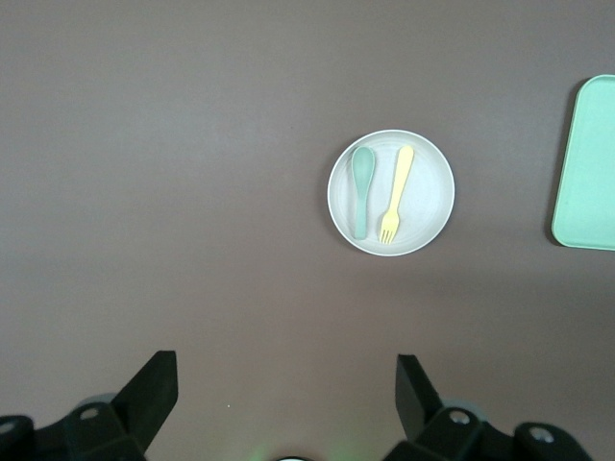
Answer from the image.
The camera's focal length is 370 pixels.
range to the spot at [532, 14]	56.1 centimetres
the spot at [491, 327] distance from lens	63.8 centimetres
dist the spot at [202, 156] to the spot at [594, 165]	62.8 centimetres
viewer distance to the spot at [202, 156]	61.5 centimetres
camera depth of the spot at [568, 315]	62.9 centimetres
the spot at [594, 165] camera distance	58.1 centimetres
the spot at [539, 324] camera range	63.3 centimetres
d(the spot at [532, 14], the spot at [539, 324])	49.6 centimetres
